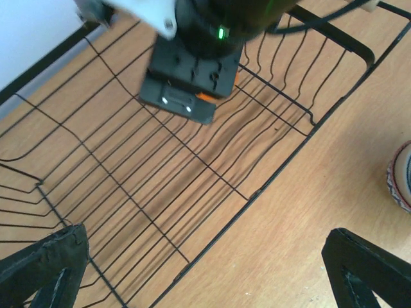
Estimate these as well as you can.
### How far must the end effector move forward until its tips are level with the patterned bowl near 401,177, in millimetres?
191 mm

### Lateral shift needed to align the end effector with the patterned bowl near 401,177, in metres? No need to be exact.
right by 0.24 m

